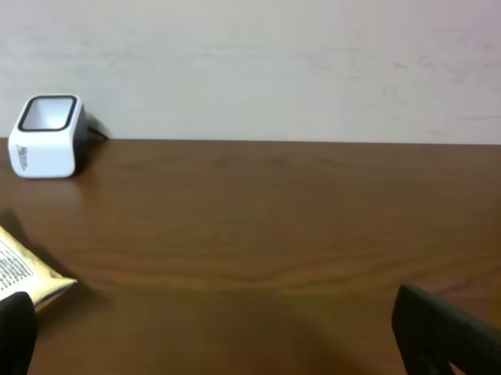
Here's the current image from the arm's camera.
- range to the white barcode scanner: 46.7 cm
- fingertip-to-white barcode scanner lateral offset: 21.4 cm to the left
